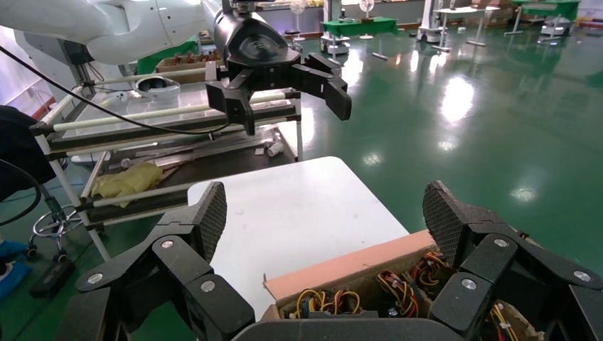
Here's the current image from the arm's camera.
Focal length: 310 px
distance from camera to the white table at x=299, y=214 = 101.0 cm.
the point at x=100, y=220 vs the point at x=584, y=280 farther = The point at x=100, y=220.
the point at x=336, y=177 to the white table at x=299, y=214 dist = 23.8 cm.
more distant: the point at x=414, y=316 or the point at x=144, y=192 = The point at x=144, y=192.
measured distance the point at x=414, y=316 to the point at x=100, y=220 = 156.0 cm.
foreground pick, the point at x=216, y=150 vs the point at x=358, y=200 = The point at x=358, y=200.
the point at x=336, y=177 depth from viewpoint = 116.5 cm.
